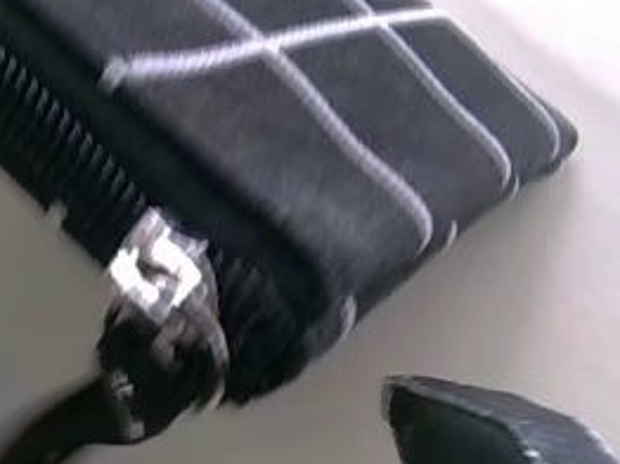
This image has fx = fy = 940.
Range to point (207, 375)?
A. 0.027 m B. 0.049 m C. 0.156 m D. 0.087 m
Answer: D.
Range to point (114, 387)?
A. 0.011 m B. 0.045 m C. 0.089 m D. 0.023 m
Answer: C.
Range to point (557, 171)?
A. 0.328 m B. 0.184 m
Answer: B.
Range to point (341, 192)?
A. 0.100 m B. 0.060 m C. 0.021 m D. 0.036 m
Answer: A.
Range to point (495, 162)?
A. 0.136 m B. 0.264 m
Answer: A.
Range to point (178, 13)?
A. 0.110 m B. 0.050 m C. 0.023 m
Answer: A.
